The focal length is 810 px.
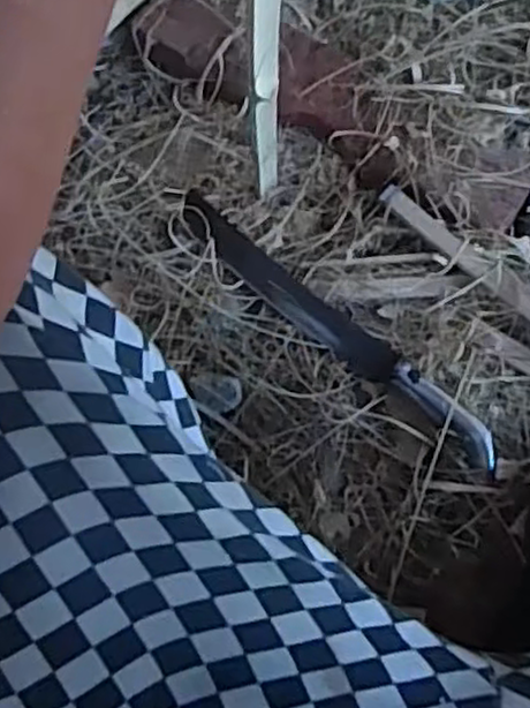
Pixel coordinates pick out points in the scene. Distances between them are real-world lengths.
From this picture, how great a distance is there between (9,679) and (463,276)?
546 mm

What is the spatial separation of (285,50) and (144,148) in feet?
0.633

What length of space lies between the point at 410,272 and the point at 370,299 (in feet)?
0.158

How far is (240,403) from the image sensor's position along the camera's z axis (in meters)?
0.789

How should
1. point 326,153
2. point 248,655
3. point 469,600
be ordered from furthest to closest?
point 326,153
point 469,600
point 248,655

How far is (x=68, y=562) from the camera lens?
412 mm

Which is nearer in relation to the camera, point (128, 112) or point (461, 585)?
point (461, 585)

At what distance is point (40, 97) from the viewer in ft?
0.916

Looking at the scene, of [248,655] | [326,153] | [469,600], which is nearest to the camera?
[248,655]

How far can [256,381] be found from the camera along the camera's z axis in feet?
2.597

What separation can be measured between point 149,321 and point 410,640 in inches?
16.77

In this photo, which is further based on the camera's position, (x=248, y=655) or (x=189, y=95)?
(x=189, y=95)

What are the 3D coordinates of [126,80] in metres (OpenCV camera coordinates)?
(-0.163, -0.321, 0.911)

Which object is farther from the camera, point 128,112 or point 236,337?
point 128,112

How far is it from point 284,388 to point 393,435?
4.50 inches

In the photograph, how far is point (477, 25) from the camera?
2.881 ft

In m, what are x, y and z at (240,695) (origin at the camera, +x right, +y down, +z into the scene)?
(-0.013, 0.178, 0.456)

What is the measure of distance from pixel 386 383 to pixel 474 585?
0.629ft

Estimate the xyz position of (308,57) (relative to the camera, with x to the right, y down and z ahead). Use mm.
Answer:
(49, -335, 876)

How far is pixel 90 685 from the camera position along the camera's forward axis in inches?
16.71

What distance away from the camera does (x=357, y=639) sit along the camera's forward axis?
1.553ft

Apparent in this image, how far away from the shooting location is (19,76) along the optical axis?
269 mm

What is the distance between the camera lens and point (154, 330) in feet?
2.638
